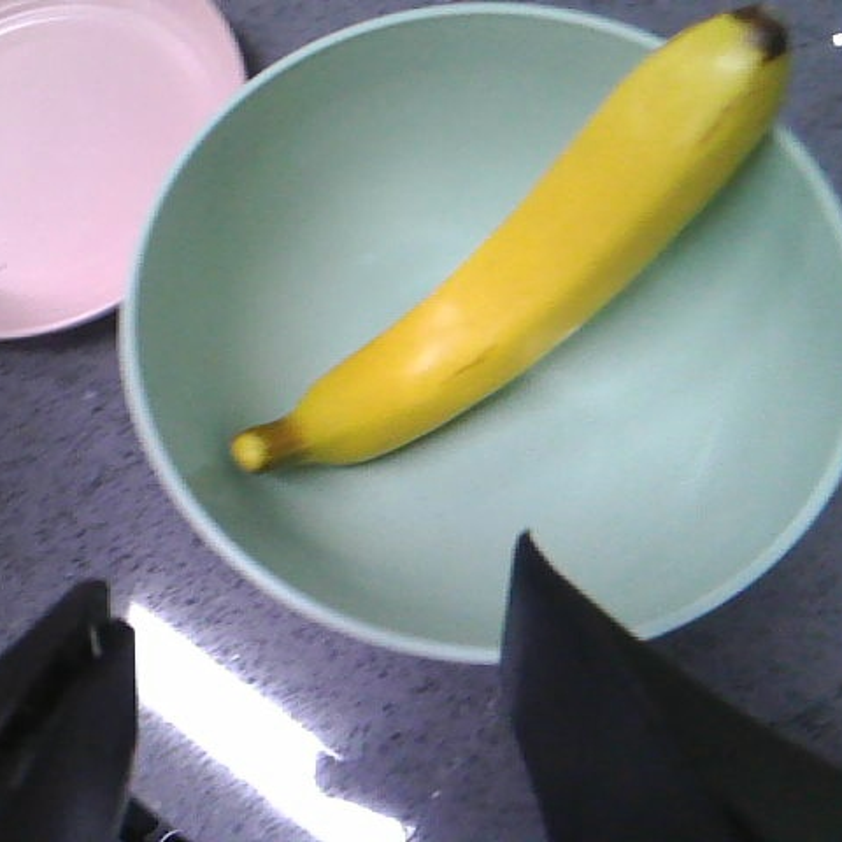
1. Before approaching the banana at 690,113, how far must I move horizontally and vertically to be lined up?
97mm to the right / 61mm up
2. What lateral offset do the fingertips have to make up to be aligned with the green bowl at 677,442?
118mm to the right
3. How far does the arm still need to advance before the fingertips are even with the green bowl at 677,442?
approx. 159mm
4. How far is the banana at 690,113 in front of your fingers, counting only the gripper's forward direction?
approx. 138mm
